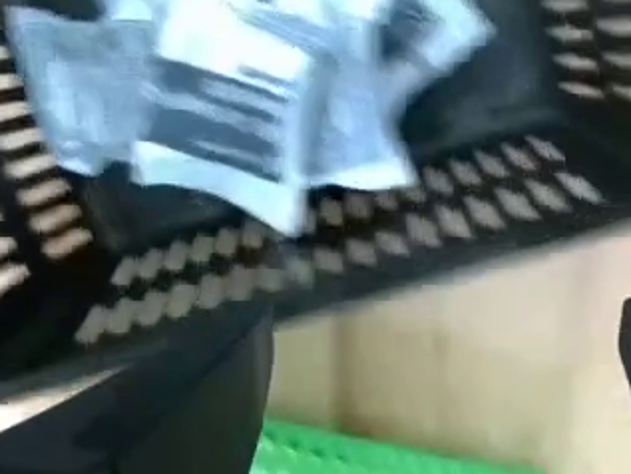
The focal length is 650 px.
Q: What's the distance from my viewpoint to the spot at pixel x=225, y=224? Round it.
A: 17 centimetres
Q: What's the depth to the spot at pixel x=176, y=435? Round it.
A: 7 centimetres
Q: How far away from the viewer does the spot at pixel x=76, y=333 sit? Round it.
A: 15 centimetres
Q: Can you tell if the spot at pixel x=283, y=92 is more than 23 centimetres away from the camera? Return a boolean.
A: false
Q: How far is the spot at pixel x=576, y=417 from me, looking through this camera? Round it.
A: 19 centimetres
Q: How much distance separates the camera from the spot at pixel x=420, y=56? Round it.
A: 16 centimetres
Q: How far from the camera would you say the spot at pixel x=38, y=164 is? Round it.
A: 17 centimetres
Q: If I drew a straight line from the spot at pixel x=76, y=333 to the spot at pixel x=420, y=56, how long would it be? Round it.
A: 10 centimetres
